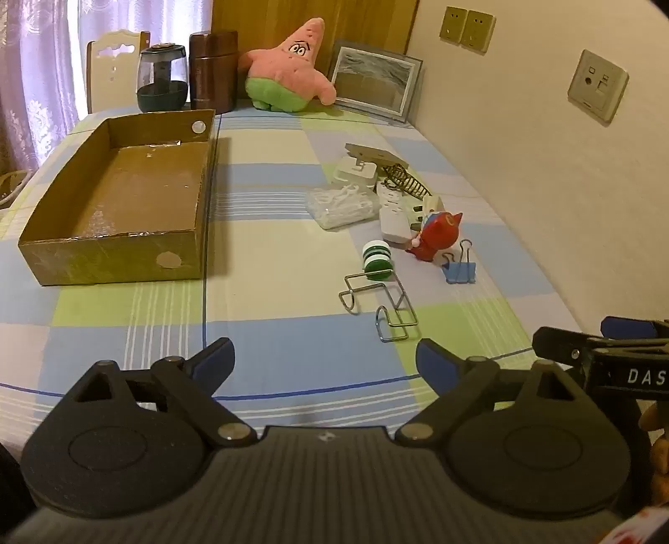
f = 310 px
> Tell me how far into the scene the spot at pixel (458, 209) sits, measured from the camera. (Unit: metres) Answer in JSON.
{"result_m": 0.469}
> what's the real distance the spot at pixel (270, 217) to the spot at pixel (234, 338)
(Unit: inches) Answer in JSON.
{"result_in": 6.8}
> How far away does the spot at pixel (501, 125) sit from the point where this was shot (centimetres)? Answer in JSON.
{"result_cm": 44.4}
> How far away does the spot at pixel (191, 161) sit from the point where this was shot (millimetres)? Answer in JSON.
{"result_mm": 451}
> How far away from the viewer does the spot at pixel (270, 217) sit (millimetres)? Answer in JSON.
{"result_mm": 383}
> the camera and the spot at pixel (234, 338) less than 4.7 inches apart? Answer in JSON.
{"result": false}
